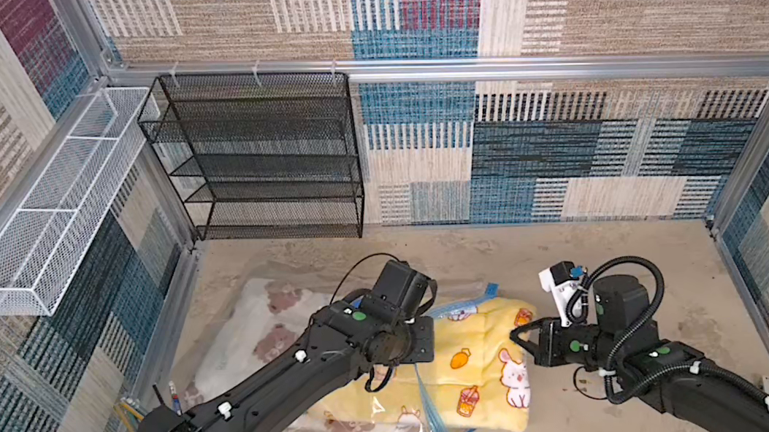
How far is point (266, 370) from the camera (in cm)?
54.0
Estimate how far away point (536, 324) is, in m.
0.812
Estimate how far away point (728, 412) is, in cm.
55.1
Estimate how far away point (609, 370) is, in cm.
67.8
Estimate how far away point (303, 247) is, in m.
1.203
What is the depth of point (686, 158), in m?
1.144
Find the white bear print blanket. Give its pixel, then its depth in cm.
(268, 311), 103.9 cm
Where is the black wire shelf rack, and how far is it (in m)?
(247, 159), 1.125 m
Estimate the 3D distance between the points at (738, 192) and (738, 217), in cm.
5.3
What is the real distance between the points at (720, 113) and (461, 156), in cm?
50.0
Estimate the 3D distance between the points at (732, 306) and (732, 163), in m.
0.300
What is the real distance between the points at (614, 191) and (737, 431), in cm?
75.5
